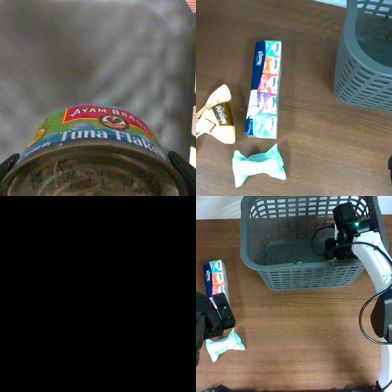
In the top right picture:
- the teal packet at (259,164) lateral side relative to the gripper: Left.
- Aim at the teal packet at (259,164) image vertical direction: Down.
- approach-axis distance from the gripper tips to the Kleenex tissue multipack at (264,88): 37 centimeters.
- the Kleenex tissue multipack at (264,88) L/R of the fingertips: Left.
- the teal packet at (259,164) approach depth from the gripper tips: 24 centimeters.
